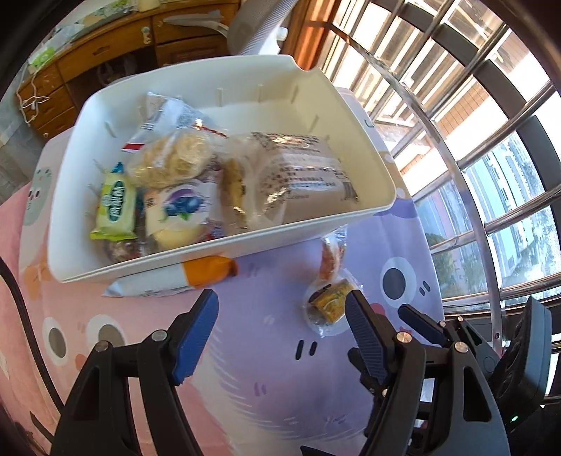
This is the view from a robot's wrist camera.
### delta depth the small yellow packet at [330, 303] vs the orange-and-white packet at [175, 279] in millimetres?
43

### In this picture, how far from the camera is the spot at pixel [292, 167] in millimetres?
158

### camera distance: the spot at pixel [221, 333] less than the blueberry packet at [182, 207]? Write 1 for yes and 0 for no.
0

### What's the length of the vector from the small yellow packet at [330, 303] to the blueberry packet at [182, 207] in millimetres?
162

